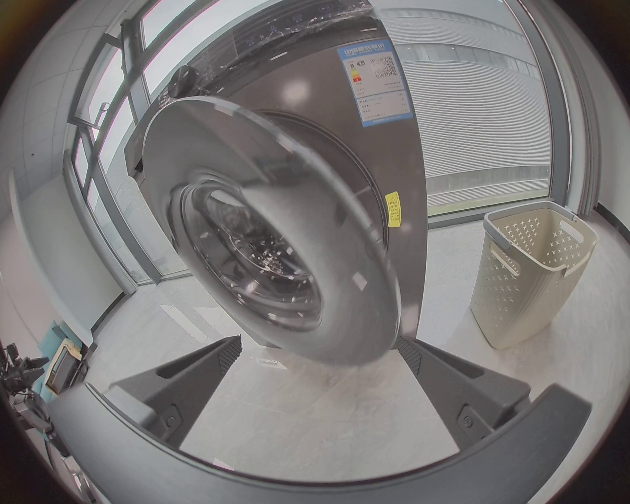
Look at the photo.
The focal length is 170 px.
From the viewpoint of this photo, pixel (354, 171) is 21.7 cm away.
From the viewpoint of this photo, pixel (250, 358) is 62.1 cm away.
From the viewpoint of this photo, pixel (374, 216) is 24.7 cm away.
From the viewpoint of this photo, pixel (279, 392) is 47.2 cm away.
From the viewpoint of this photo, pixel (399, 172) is 20.1 cm away.
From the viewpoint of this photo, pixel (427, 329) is 49.2 cm away.
